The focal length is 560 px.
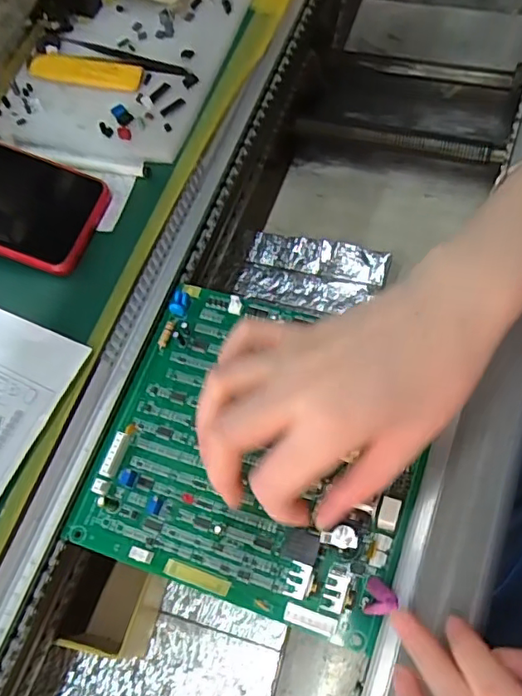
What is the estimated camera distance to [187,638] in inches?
14.55

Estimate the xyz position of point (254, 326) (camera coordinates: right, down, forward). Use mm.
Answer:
(-3, -9, 247)

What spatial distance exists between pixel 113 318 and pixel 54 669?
24.8cm

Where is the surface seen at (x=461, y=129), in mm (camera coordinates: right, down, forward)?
(190, -204, 540)

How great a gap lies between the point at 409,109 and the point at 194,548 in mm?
462

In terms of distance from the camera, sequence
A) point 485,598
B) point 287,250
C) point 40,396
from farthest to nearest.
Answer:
point 287,250, point 40,396, point 485,598

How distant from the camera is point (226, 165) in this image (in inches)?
16.67

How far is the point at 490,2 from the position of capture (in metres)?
0.678

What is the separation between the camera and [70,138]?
43.9cm

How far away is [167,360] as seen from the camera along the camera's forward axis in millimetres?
361

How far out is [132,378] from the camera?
367 millimetres

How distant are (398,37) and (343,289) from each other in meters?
0.308

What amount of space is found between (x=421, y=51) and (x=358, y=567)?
54.2 centimetres

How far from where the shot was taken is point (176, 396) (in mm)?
348

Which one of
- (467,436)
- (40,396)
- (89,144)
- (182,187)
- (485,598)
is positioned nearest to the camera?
(485,598)

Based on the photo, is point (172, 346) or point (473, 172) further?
point (473, 172)

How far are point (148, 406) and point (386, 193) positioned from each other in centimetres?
30.7

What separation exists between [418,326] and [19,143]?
14.30 inches

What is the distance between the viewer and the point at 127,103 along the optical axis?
1.426 ft

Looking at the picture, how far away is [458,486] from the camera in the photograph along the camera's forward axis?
0.284 meters

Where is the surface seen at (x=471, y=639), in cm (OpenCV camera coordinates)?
(8.7, 12.0, 21.3)
